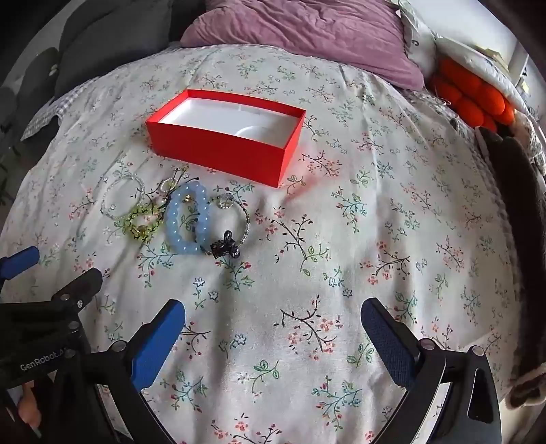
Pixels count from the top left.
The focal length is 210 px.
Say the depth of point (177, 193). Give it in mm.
I'd estimate 212 millimeters.

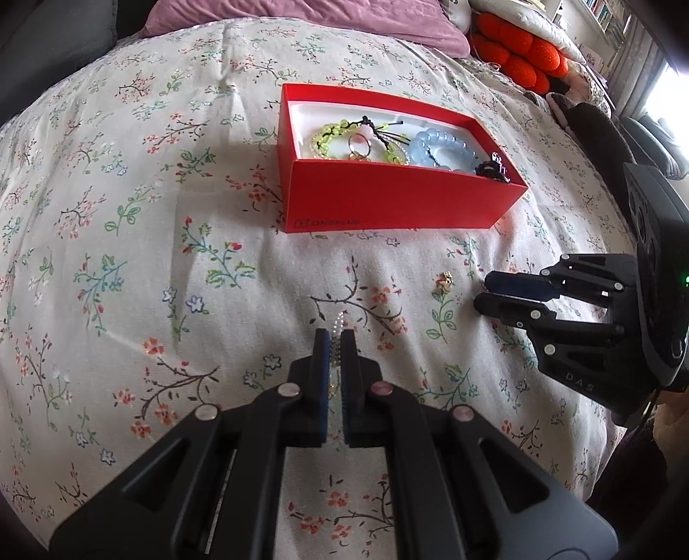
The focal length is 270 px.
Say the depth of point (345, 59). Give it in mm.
I'd estimate 276 millimeters.

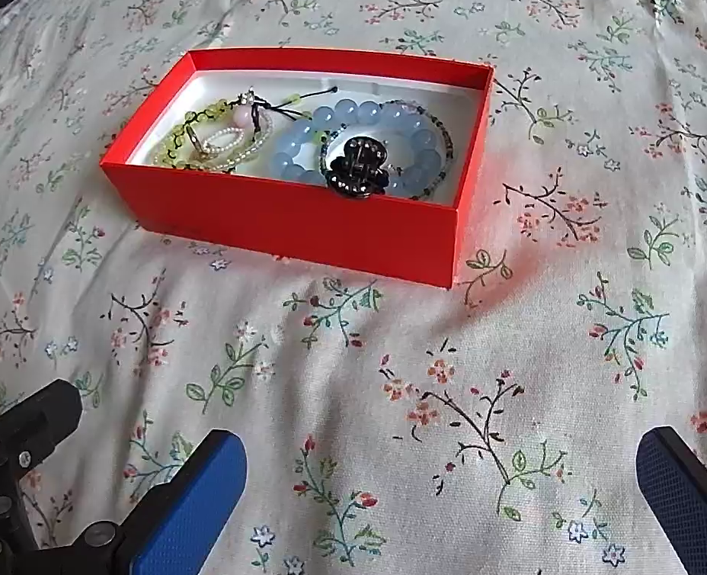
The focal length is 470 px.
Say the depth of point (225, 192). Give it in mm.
I'd estimate 196 millimeters.

